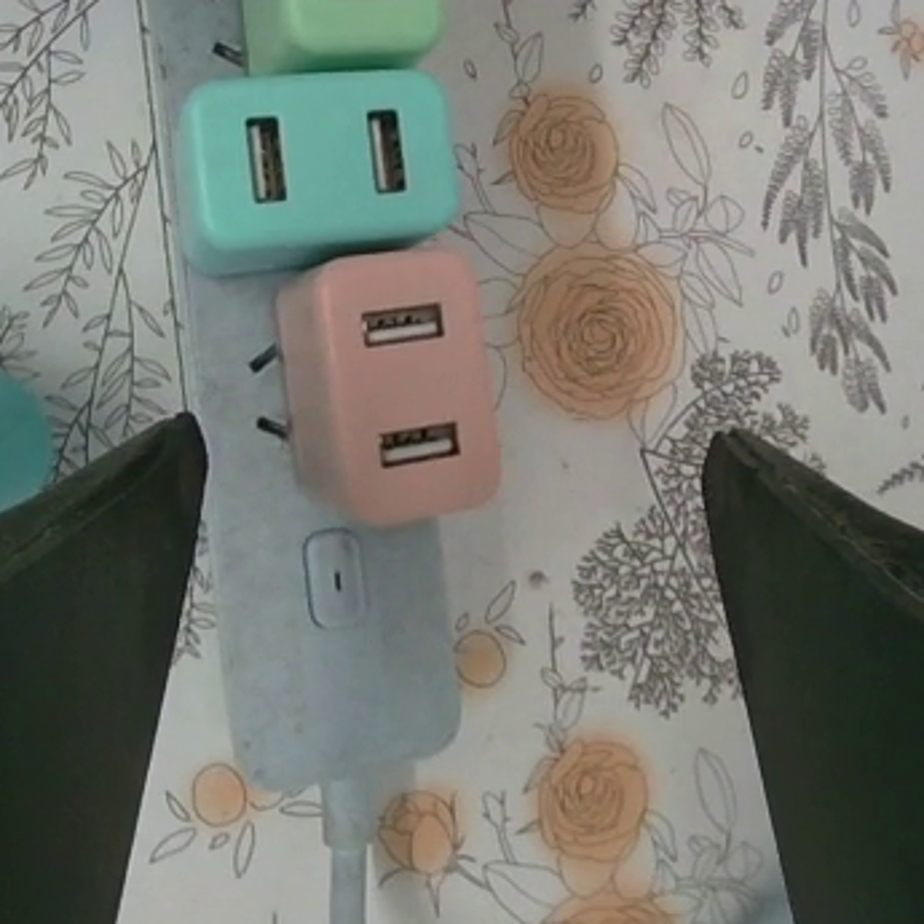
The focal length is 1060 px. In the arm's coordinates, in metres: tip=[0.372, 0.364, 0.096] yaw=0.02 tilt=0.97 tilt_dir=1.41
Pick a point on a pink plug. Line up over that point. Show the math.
Pink plug: at (384, 384)
Spot straight below the gripper: (432, 445)
Offset right in the picture ≈ -0.008 m
Offset up in the picture ≈ 0.009 m
Picture right, in the arm's axes = (cos(yaw), sin(yaw)) = (cos(0.02), sin(0.02)) = (1.000, 0.020)
Picture up, in the arm's axes = (-sin(yaw), cos(yaw)) = (-0.020, 1.000)
Move = offset right · picture right + offset up · picture up = -0.008 · (1.000, 0.020) + 0.009 · (-0.020, 1.000) = (-0.008, 0.009) m
Target = tip + move = (0.372, 0.364) + (-0.008, 0.009) = (0.364, 0.373) m
Length of the move = √((-0.008)² + 0.009²) = 0.012 m
Lined up already (within 0.02 m)? 0.012 < 0.02, so yes
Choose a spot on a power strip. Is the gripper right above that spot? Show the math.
Power strip: at (303, 681)
Spot straight below the gripper: (432, 445)
Offset right in the picture ≈ -0.014 m
Offset up in the picture ≈ -0.046 m
Picture right, in the arm's axes = (cos(yaw), sin(yaw)) = (cos(0.02), sin(0.02)) = (1.000, 0.020)
Picture up, in the arm's axes = (-sin(yaw), cos(yaw)) = (-0.020, 1.000)
Move = offset right · picture right + offset up · picture up = -0.014 · (1.000, 0.020) + (-0.046) · (-0.020, 1.000) = (-0.013, -0.046) m
Target = tip + move = (0.372, 0.364) + (-0.013, -0.046) = (0.359, 0.318) m
Length of the move = √((-0.013)² + (-0.046)²) = 0.048 m
Lined up (within 0.02 m)? 0.048 ≥ 0.02, so no
